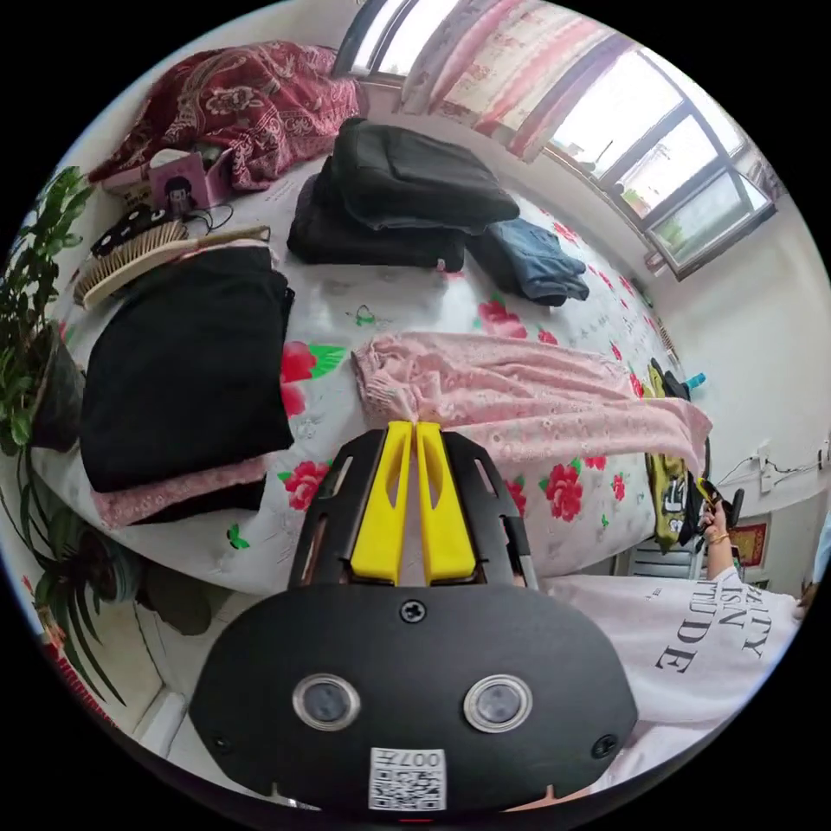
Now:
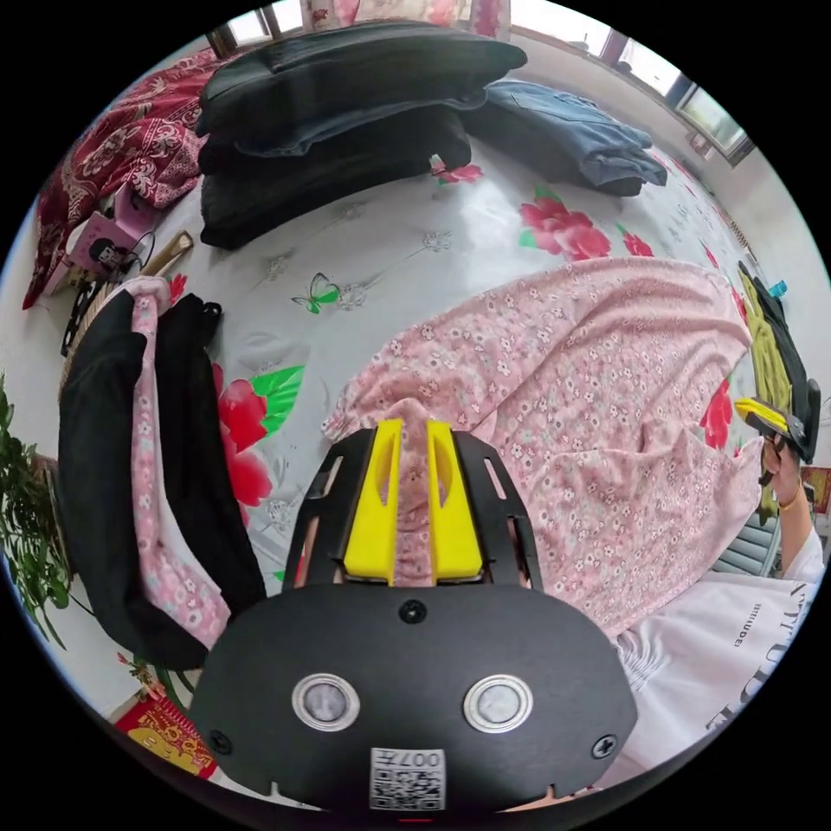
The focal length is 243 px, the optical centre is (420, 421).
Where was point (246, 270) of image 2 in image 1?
[315, 281]
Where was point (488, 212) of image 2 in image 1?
[460, 303]
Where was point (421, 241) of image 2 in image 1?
[422, 308]
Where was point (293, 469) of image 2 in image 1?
[324, 402]
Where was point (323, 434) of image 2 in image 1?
[351, 388]
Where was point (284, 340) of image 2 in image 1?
[337, 332]
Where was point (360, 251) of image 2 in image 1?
[389, 302]
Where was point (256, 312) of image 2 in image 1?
[320, 309]
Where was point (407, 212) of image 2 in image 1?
[418, 289]
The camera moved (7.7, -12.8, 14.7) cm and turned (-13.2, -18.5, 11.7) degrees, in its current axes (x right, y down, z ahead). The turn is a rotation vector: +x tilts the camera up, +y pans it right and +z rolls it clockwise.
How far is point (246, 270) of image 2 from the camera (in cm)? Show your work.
Same point in image 1: (315, 281)
Lens distortion: too large to triangulate
Depth ≈ 20.7 cm
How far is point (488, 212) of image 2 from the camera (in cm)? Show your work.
Same point in image 1: (460, 303)
Lens distortion: too large to triangulate
Depth ≈ 21.7 cm
